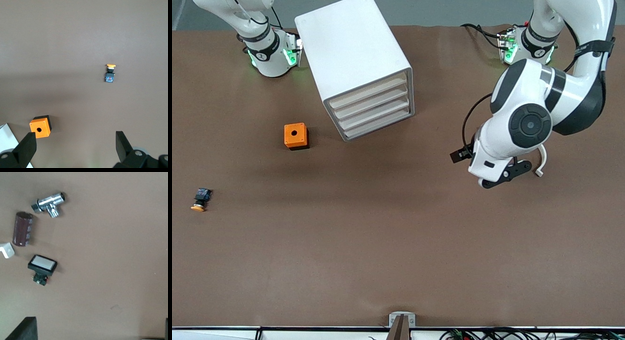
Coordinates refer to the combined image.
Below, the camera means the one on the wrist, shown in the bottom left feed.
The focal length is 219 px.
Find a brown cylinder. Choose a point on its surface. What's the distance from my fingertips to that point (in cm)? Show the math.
Where the fingertips would meet: pixel (101, 329), depth ≈ 16.4 cm
Brown cylinder: pixel (23, 228), depth ≈ 40.0 cm
Forward = object depth - fingertip depth = 40.0 - 16.4 = 23.6 cm
Right of the fingertips ≈ -15.7 cm
Down from the fingertips ≈ -9.7 cm
Straight-line distance = √(forward² + right² + down²) = √(23.6² + (-15.7)² + (-9.7)²) = 30.0 cm
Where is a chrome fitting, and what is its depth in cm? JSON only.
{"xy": [49, 203], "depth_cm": 37.8}
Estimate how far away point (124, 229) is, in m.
0.408
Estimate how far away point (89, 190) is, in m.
0.382
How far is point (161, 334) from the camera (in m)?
0.515
